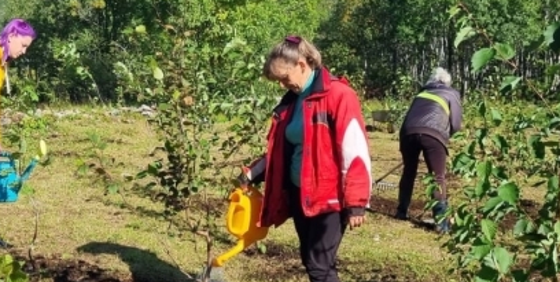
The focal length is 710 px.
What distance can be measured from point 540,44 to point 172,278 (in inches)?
156

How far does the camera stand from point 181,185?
706cm

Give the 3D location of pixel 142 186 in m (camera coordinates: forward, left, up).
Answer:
(9.09, 1.81, -0.59)

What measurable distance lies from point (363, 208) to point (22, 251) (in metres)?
3.46

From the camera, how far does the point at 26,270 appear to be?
5.45 m

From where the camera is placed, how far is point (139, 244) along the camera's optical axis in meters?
6.56

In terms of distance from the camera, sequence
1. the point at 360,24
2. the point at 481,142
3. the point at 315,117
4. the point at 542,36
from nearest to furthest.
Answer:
the point at 542,36 < the point at 481,142 < the point at 315,117 < the point at 360,24

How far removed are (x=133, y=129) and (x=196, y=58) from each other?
1139cm

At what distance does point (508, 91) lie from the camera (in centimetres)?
260

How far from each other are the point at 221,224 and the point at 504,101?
682 cm

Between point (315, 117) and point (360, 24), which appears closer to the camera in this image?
point (315, 117)

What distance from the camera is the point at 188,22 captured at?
4.74 m

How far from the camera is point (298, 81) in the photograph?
4026mm

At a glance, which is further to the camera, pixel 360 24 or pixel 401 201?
pixel 360 24

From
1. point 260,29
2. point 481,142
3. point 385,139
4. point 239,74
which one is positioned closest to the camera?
point 481,142

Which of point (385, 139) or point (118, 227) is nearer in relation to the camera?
point (118, 227)

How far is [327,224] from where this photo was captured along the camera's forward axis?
4.04m

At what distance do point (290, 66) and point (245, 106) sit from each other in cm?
121

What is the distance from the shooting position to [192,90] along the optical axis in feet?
16.4

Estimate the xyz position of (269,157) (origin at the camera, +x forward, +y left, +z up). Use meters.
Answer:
(4.22, 0.07, -0.10)

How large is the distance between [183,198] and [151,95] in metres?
2.34

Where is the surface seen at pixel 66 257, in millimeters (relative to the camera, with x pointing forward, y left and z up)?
(5969, 1861, -1021)

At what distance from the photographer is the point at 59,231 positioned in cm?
684
